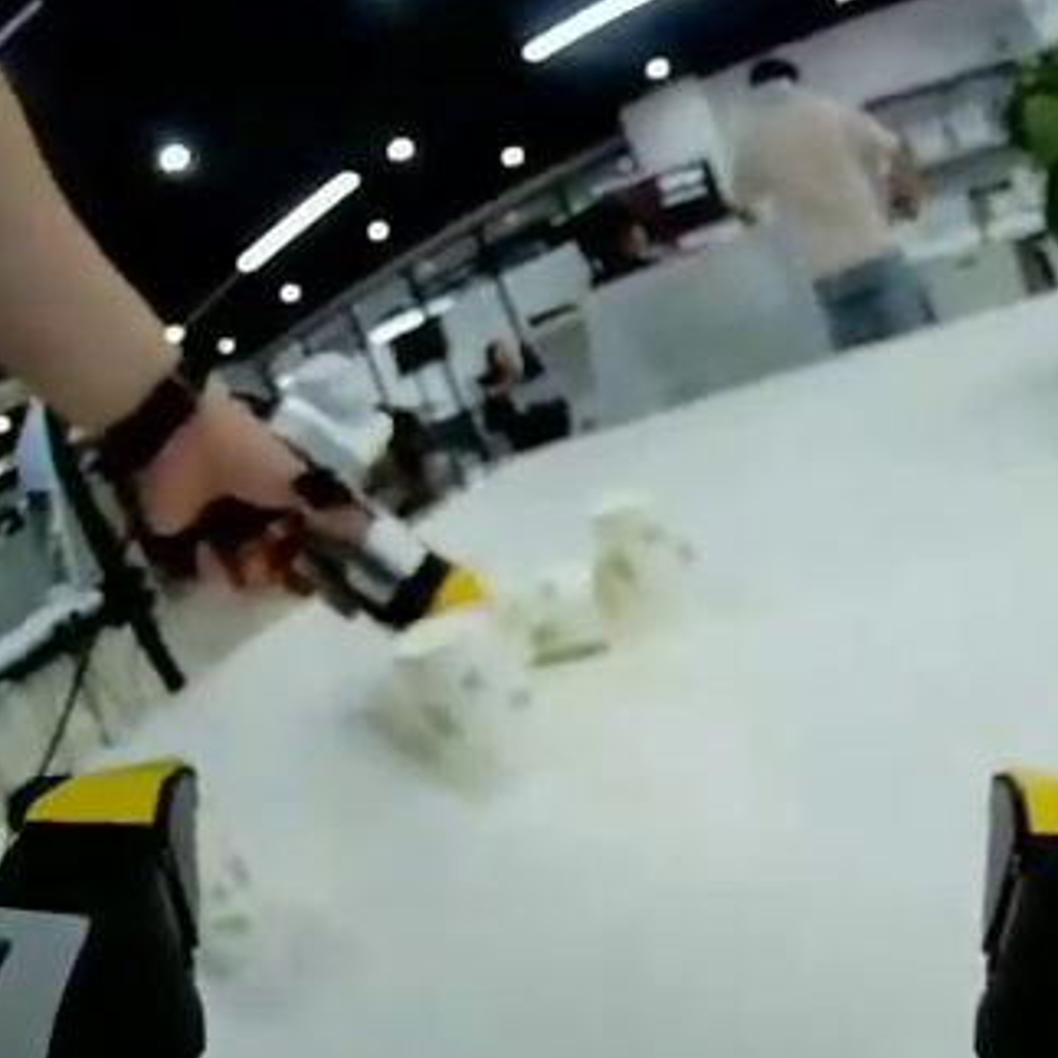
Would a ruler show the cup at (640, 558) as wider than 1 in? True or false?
true
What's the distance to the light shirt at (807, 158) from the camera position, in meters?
It's roughly 2.209 m from the lens.
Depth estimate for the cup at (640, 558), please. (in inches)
About 16.5 in.
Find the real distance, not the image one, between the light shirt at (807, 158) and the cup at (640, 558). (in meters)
That's roughly 2.268 m.
